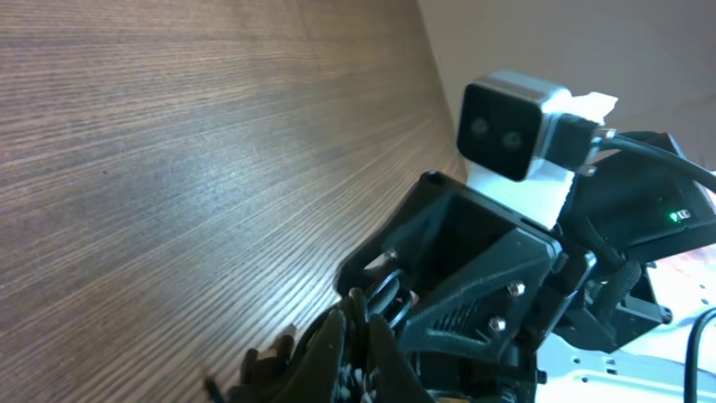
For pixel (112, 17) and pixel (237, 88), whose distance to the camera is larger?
Pixel (237, 88)
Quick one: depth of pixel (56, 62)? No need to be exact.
About 21 cm
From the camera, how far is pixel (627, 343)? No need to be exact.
About 26 cm
